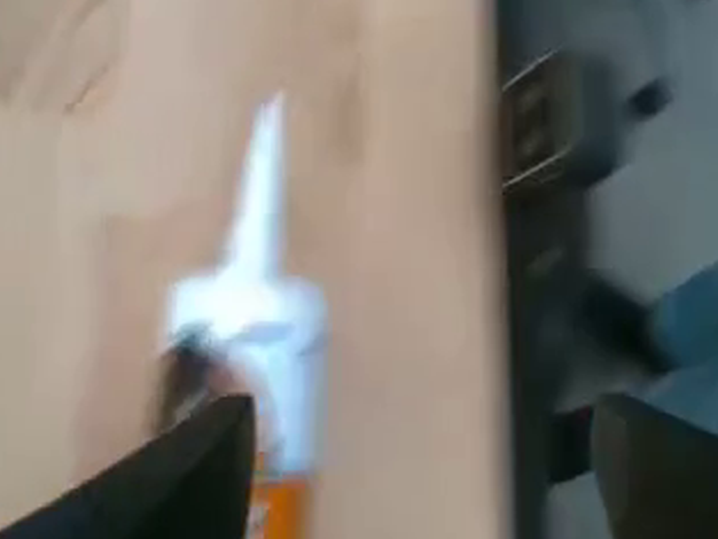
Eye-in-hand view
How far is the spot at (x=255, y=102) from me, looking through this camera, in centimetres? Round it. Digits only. 28
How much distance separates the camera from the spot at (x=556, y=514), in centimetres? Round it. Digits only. 28
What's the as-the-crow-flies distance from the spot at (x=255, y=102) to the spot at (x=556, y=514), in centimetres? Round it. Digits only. 20
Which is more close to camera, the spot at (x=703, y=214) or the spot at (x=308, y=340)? spot at (x=308, y=340)
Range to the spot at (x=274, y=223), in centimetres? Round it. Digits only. 27
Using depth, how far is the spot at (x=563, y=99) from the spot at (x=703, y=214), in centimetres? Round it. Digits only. 113
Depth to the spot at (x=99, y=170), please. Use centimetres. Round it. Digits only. 26
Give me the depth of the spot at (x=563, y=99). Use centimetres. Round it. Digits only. 28
